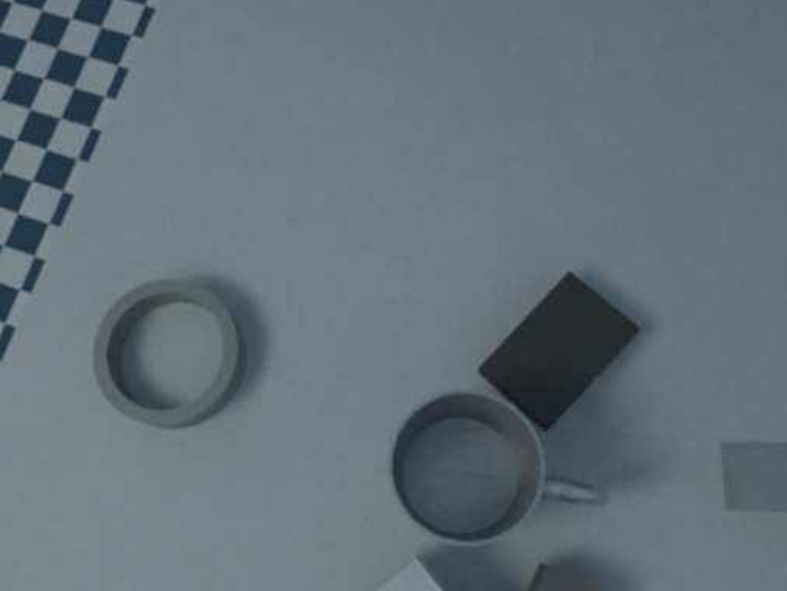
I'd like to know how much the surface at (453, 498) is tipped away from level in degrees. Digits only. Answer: 0
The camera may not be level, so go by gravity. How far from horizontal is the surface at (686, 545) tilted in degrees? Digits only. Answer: 0
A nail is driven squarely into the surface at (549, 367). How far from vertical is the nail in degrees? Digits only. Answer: 0
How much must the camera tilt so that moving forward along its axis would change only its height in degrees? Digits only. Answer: 16
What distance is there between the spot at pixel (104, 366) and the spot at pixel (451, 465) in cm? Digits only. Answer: 22.6
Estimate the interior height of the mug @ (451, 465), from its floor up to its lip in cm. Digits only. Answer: 8.3
